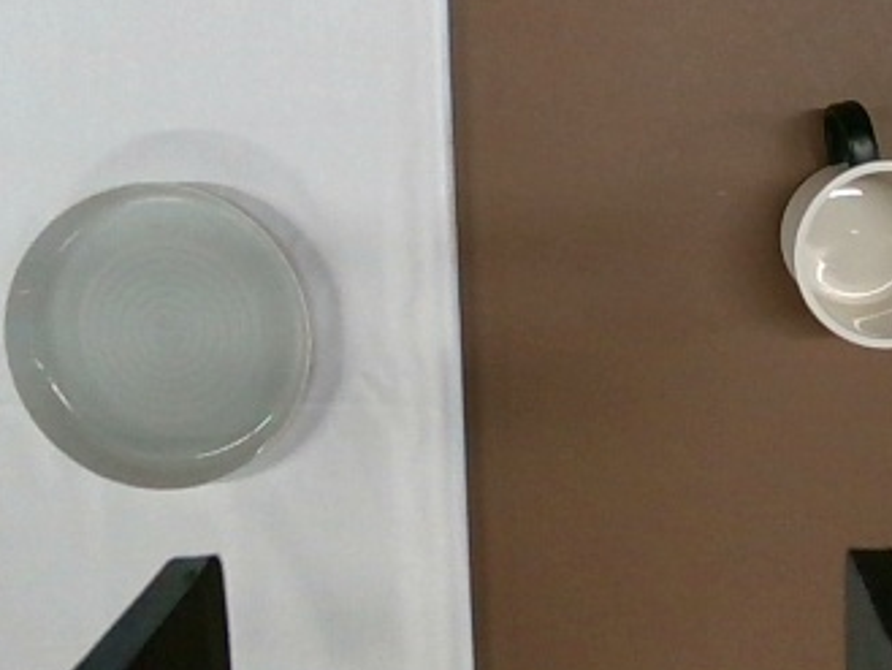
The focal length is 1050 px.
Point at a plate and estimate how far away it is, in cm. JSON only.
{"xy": [155, 326], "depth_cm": 62.4}
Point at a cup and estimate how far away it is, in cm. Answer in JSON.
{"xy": [879, 237], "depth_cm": 60.0}
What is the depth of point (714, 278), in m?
0.61
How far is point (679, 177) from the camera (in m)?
0.61
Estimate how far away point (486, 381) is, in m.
0.62
